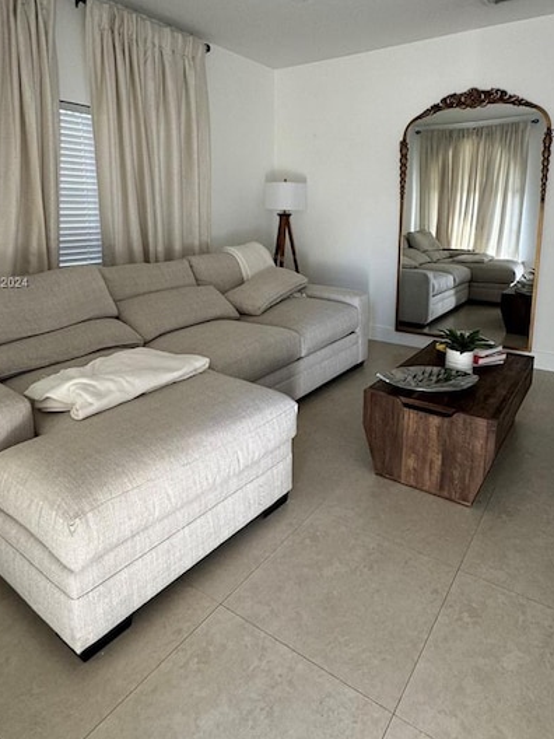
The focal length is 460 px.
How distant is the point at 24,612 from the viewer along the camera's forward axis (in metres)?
1.63

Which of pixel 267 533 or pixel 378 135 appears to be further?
pixel 378 135

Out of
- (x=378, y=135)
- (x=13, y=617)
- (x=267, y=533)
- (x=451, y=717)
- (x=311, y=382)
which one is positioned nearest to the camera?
(x=451, y=717)

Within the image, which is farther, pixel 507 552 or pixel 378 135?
pixel 378 135

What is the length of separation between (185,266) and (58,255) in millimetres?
779

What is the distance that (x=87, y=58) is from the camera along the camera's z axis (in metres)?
2.66

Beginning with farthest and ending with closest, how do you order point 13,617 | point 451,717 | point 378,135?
1. point 378,135
2. point 13,617
3. point 451,717

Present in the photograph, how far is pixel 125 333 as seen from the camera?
8.03ft

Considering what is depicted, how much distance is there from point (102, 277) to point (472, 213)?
117 inches

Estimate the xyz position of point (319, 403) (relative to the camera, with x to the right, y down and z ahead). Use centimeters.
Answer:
(28, 17, 300)

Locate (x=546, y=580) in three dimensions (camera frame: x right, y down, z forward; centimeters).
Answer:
(92, 68, 170)

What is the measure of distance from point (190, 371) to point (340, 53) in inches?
132

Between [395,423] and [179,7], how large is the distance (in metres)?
3.01

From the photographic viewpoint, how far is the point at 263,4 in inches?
106

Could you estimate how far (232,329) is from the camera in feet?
9.02

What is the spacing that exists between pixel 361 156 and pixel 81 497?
3.69 metres

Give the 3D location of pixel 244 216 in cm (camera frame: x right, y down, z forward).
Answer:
(-31, -151, 425)

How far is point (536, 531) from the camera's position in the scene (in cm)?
191

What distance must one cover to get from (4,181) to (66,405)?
1536mm

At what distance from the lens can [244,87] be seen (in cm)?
384

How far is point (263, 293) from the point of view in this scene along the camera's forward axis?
317cm

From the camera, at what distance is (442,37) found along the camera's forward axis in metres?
3.19
